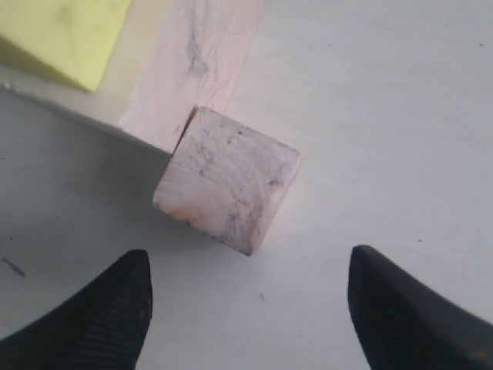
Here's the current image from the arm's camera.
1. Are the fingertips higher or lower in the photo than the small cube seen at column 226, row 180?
Lower
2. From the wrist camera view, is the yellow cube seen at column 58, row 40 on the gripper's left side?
Yes
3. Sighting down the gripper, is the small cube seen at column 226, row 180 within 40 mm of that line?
Yes
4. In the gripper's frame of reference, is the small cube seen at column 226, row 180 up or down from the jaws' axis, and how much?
26 mm up
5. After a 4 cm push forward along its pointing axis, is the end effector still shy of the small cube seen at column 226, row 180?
No
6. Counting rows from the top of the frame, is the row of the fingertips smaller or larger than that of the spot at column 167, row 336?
Smaller
